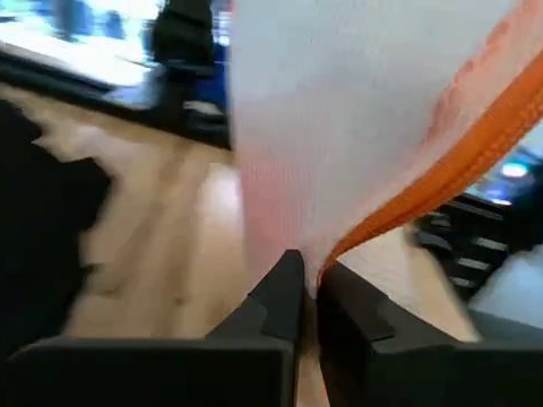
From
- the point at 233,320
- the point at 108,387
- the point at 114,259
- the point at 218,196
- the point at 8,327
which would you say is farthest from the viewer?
the point at 218,196

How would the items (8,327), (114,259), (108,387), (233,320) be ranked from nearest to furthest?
(108,387)
(233,320)
(8,327)
(114,259)

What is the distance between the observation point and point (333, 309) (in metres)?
0.073

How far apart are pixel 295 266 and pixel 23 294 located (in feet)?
0.735

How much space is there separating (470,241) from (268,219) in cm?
52.6

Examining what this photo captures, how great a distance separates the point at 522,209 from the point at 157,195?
1.695 ft

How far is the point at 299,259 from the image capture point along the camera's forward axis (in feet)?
0.321

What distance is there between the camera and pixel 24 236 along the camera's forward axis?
26.6 centimetres

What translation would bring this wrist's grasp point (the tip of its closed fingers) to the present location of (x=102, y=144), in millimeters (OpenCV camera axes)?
(-212, -92, 328)

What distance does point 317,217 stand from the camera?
0.378 feet

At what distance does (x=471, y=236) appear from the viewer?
1.814 feet

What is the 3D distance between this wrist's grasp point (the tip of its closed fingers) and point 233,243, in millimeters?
263

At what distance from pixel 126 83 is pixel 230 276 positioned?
1.264 ft

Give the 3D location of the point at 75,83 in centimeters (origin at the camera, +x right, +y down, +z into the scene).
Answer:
(-28.4, -17.4, 52.0)

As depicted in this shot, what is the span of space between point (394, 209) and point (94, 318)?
0.767ft

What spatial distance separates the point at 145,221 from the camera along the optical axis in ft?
1.159

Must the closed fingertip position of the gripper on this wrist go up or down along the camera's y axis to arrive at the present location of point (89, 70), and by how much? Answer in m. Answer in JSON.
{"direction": "up", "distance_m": 0.226}

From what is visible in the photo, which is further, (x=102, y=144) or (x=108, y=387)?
(x=102, y=144)

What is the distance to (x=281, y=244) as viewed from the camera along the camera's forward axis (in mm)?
123

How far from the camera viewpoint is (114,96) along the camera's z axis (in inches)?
20.15

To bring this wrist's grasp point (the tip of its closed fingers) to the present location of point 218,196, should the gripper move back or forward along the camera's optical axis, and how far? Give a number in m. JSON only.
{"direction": "forward", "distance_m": 0.324}

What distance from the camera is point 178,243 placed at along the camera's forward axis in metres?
0.343

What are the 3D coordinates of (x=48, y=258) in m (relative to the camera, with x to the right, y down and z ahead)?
(-0.164, 0.040, 0.263)

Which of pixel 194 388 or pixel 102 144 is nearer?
pixel 194 388

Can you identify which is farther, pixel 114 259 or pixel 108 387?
pixel 114 259

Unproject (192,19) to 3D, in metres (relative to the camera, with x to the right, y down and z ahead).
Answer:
(-0.103, -0.241, 0.476)

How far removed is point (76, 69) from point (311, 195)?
1.856 feet
